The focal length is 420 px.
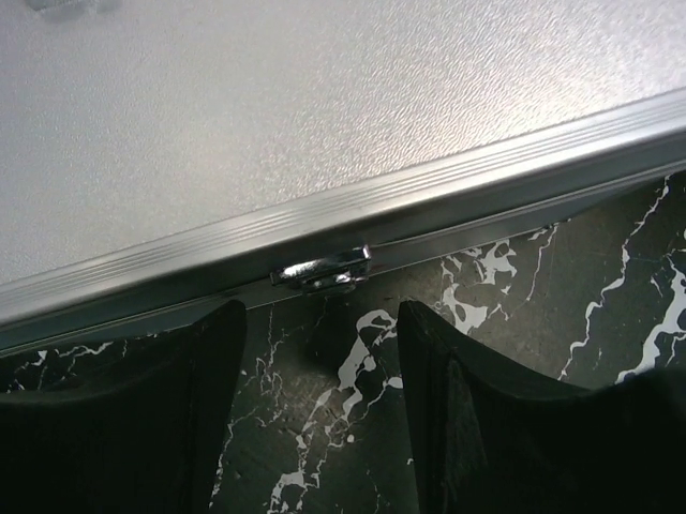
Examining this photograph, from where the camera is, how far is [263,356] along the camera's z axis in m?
0.246

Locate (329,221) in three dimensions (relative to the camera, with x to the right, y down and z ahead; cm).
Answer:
(-0.3, -0.9, 9.8)

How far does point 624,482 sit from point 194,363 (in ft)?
0.274

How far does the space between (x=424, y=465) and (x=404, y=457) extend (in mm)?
140

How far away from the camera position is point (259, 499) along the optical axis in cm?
23.7

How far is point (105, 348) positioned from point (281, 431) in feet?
0.387

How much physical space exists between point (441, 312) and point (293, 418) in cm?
10.4

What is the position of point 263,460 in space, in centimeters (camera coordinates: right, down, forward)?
(-4.6, 11.4, 23.9)

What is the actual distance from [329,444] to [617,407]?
0.221 m

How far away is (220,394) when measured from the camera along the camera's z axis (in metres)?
0.118

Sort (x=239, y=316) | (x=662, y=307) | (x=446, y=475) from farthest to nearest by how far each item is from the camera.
(x=662, y=307), (x=239, y=316), (x=446, y=475)

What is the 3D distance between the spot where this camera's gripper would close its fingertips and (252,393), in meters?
0.120

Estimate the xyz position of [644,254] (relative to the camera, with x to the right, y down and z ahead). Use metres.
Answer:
(0.169, -0.004, 0.235)

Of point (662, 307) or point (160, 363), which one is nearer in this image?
point (160, 363)

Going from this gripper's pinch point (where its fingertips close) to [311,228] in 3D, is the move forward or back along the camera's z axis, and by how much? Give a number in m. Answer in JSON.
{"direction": "back", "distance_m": 0.050}

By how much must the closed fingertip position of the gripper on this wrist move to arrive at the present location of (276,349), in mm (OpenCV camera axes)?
(-31, 35, 96)

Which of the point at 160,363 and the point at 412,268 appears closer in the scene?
the point at 160,363

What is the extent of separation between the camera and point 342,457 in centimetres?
23.6

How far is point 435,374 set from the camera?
92 millimetres

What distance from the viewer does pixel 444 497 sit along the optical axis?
0.088 meters

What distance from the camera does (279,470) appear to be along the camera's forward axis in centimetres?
23.8

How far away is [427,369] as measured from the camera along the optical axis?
10.1cm

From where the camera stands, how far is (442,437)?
0.290 feet

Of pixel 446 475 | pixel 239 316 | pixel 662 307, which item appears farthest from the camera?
pixel 662 307

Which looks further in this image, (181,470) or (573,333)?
(573,333)

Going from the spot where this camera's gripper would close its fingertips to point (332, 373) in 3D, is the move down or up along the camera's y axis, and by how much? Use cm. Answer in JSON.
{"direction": "down", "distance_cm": 4.7}
